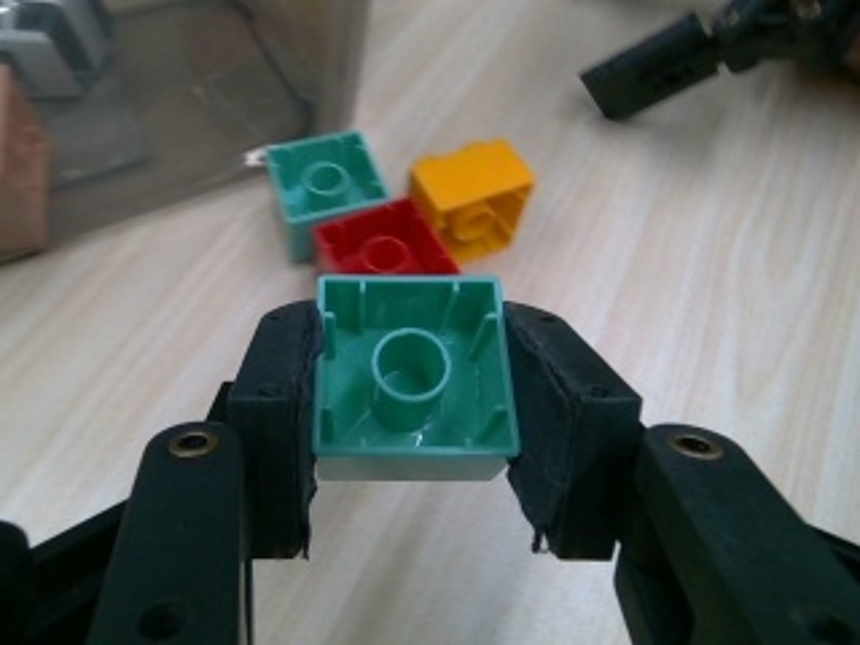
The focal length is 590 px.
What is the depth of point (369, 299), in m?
0.101
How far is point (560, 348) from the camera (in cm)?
8.6
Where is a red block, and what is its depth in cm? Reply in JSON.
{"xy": [382, 240], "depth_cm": 16.7}
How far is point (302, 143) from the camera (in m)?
0.184
